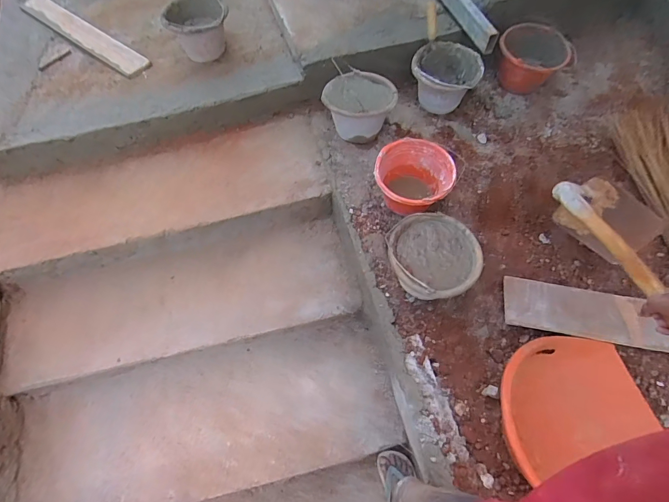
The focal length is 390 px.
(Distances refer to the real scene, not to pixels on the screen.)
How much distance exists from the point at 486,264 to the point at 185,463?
113.6 centimetres

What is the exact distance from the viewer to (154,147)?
1502 millimetres

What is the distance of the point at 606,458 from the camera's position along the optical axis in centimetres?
26.9

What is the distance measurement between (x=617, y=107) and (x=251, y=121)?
137.4 cm

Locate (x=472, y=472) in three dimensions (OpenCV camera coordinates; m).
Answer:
(0.342, 0.553, 0.974)

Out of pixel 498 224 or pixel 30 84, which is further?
pixel 30 84

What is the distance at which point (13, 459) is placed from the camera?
1.191m

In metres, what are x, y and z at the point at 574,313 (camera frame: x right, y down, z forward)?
(0.674, 0.176, 1.100)

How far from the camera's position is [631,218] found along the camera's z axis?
1.031 m

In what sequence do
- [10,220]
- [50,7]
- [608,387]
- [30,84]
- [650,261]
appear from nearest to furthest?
[608,387], [650,261], [10,220], [30,84], [50,7]

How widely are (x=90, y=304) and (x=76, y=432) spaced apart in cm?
42.0

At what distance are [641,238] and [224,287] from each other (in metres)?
1.209

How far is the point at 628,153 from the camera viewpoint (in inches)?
51.47

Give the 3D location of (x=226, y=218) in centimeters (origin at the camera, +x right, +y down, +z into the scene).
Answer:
(-39.0, -11.8, 137.5)

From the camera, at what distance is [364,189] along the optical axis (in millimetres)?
1371

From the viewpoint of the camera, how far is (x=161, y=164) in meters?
1.516

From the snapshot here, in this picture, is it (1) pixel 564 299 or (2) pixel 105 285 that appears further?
(2) pixel 105 285

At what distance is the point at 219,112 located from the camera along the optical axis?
5.010 ft

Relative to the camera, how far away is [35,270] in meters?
1.363

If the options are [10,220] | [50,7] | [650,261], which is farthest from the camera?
[50,7]

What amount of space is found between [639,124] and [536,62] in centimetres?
40.5

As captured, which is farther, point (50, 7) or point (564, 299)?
point (50, 7)

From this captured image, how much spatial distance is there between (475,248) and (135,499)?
126.3 cm
